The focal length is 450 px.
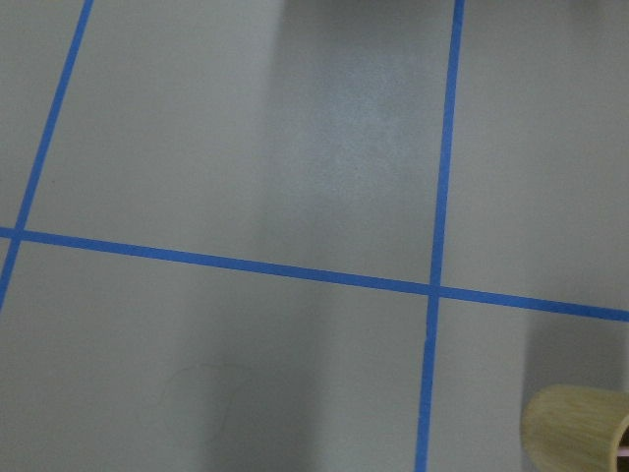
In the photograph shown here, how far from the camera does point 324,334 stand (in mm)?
410

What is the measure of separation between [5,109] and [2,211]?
11.1 cm

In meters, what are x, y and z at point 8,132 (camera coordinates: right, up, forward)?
(-0.314, 0.105, 0.463)

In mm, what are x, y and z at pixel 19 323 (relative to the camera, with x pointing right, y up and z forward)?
(-274, -82, 419)

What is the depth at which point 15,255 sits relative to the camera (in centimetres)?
43.4

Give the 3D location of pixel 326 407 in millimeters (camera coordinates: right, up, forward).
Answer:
(10, -151, 396)

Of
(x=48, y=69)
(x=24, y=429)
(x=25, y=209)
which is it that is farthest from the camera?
(x=48, y=69)

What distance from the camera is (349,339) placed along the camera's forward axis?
16.09 inches

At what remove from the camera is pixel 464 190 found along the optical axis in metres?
0.437

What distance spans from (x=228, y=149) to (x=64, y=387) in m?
0.265

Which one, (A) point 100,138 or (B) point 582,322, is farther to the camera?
(A) point 100,138

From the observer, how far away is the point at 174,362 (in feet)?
1.339

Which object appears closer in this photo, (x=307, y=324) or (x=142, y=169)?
(x=307, y=324)

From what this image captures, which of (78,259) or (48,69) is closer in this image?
(78,259)

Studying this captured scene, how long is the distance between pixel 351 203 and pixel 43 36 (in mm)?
378

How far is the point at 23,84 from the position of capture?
47.5 centimetres

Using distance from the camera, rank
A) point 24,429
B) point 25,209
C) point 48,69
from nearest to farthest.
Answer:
point 24,429
point 25,209
point 48,69

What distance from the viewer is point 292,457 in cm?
38.8

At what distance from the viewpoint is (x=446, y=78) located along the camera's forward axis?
0.463m

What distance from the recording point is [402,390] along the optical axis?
1.305 ft

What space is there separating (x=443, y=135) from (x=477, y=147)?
0.035 m

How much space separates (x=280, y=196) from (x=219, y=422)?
0.694 feet

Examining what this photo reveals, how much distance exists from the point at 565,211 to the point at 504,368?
15.8 centimetres
